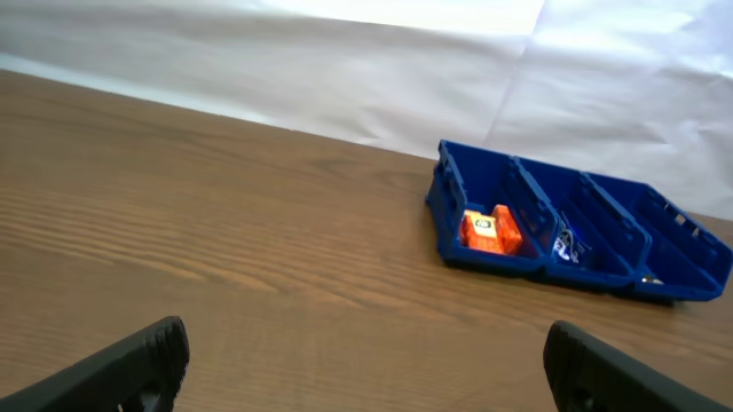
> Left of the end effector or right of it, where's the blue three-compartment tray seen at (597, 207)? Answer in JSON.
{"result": "right"}
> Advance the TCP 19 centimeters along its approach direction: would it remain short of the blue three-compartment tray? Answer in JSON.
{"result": true}
